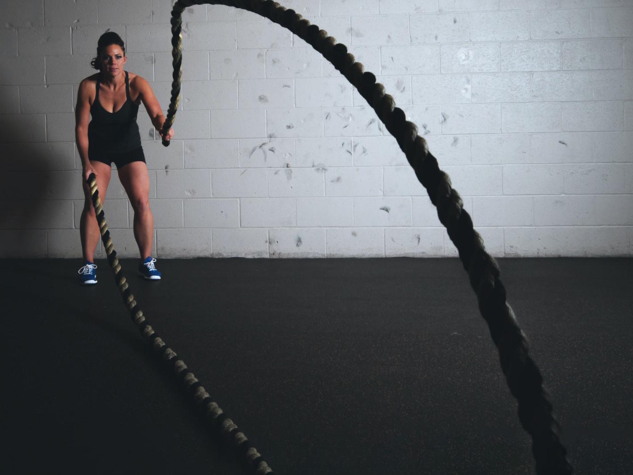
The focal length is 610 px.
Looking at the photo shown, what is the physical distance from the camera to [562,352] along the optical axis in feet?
6.43

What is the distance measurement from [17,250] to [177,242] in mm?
1210

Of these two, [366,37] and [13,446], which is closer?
[13,446]

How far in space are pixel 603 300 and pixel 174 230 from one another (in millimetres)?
2866

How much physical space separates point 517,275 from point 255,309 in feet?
5.37

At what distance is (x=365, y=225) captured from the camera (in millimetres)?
4267

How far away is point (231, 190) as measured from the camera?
14.3ft

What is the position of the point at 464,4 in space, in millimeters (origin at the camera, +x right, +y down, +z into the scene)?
(1001, -1575, 4122)

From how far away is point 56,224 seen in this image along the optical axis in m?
4.48

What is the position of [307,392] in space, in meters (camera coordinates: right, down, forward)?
(-0.02, 0.40, 1.59)

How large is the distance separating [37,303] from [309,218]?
197 cm

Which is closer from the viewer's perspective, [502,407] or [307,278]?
[502,407]

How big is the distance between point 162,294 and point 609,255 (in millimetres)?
2978

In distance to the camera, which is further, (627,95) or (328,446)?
(627,95)

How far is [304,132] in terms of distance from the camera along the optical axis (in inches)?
168

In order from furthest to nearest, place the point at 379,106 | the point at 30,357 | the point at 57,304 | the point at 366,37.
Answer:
1. the point at 366,37
2. the point at 57,304
3. the point at 30,357
4. the point at 379,106

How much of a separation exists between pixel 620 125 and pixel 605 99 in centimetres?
20

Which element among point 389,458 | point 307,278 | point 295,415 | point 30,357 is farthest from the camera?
point 307,278

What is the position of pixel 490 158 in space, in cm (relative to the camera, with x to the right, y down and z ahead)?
(119, -54, 416)

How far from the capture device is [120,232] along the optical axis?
4401 millimetres

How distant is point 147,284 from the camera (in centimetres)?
335

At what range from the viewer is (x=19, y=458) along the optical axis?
123 centimetres

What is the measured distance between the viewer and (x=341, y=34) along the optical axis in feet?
13.8
